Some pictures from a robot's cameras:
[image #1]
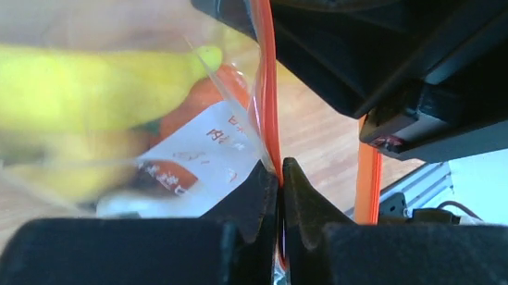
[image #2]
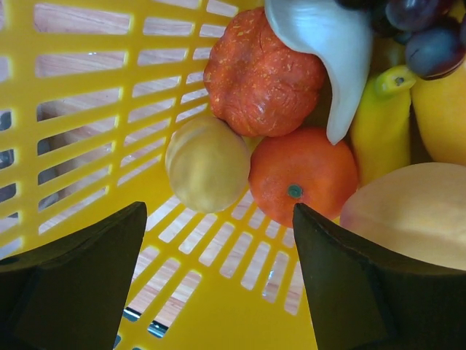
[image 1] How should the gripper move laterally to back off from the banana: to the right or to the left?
right
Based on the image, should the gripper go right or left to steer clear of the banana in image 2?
left
